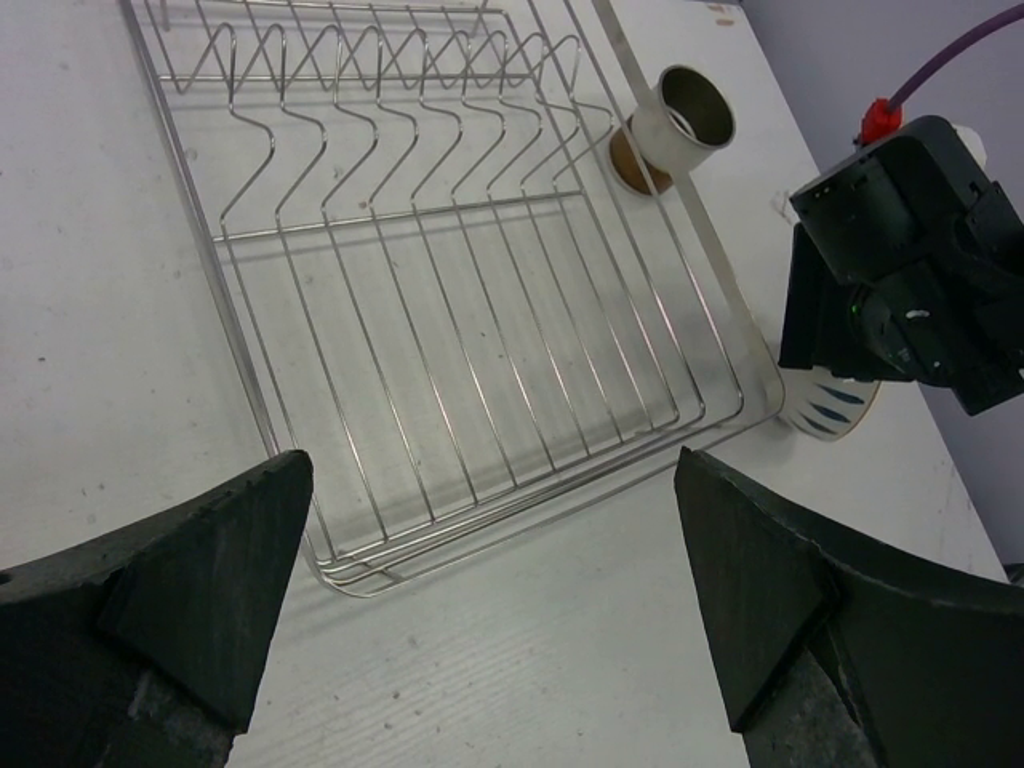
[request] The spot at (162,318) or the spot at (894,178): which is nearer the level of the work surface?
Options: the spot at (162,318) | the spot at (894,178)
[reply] the spot at (162,318)
